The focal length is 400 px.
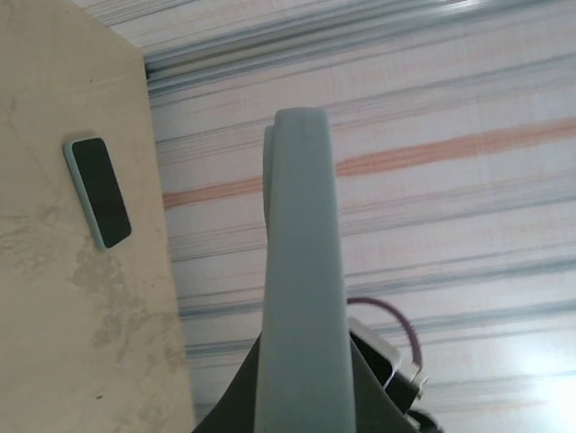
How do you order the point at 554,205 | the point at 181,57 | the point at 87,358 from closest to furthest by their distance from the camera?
the point at 87,358
the point at 554,205
the point at 181,57

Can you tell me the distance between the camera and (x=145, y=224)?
64.5 cm

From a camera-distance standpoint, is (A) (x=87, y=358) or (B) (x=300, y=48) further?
(B) (x=300, y=48)

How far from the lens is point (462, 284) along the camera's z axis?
2.246ft

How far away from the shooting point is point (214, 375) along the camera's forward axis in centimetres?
77.2

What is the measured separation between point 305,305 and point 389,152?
0.674 metres

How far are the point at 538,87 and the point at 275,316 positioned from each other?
30.14 inches

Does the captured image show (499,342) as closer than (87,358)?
No

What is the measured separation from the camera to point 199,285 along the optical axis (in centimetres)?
77.6

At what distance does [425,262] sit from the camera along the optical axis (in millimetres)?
696

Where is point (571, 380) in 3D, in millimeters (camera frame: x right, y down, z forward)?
(477, 276, 654)

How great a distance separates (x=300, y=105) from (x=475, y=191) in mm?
349

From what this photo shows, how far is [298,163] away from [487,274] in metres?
0.693

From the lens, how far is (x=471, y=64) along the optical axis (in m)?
0.672

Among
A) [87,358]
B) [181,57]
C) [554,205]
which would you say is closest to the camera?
[87,358]

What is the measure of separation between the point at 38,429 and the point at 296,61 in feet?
2.156

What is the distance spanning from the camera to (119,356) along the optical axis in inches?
21.22

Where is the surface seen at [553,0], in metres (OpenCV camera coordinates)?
(0.451, -0.366, 0.642)

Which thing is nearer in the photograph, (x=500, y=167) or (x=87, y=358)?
(x=87, y=358)

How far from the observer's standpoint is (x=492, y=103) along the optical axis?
26.27 inches

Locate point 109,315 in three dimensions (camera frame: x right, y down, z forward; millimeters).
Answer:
(-238, 131, 533)

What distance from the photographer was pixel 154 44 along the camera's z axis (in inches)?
27.54

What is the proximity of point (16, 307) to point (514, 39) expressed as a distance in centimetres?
81.5
